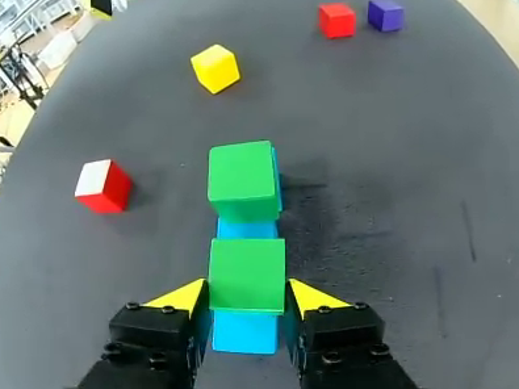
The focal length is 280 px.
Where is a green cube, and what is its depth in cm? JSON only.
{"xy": [246, 277], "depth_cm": 9.9}
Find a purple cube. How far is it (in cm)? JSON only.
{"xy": [384, 13], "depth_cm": 24.1}
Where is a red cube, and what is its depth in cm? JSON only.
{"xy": [104, 185], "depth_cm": 17.6}
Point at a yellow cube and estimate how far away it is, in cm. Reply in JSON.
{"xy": [214, 66], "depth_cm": 22.6}
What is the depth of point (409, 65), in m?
0.229
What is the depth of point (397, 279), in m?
0.142
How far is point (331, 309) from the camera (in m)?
0.078
